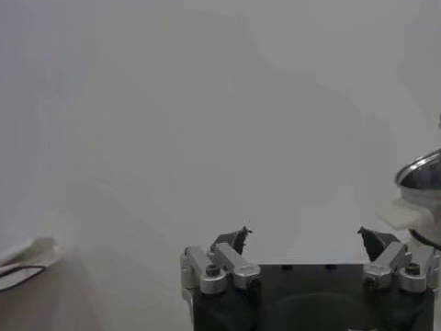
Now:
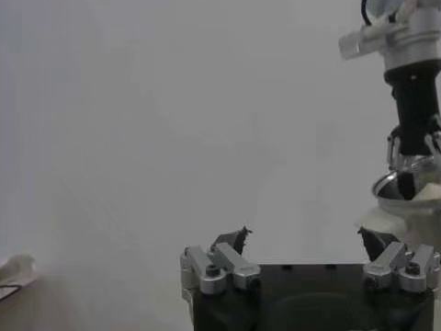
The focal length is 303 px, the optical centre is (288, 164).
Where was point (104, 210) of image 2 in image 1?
[122, 195]
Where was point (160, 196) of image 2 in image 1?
[177, 182]
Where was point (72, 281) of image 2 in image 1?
[92, 264]
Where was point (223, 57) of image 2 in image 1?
[241, 43]
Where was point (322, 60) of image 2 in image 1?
[341, 46]
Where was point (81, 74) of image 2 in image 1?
[99, 60]
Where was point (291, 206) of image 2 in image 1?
[307, 195]
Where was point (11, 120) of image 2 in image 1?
[32, 105]
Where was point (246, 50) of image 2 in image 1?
[264, 35]
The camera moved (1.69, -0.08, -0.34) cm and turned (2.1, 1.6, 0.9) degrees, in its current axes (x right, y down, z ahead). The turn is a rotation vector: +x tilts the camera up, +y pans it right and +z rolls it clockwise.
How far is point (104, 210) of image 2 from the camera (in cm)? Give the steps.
Match in image 1: (122, 195)
Lens distortion: small
With the camera's turn undone = (122, 195) rotated by (-2.1, -1.6, -0.9) degrees = (111, 210)
Parallax in x = 111 - 104 = 7 px, too small to triangulate
Depth by eye ~ 60.5 cm
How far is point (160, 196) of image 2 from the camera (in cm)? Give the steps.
Match in image 1: (177, 182)
Lens distortion: small
With the camera's turn undone = (177, 182) rotated by (-2.1, -1.6, -0.9) degrees = (167, 195)
Parallax in x = 167 - 160 = 7 px, too small to triangulate
Depth by eye ~ 61.9 cm
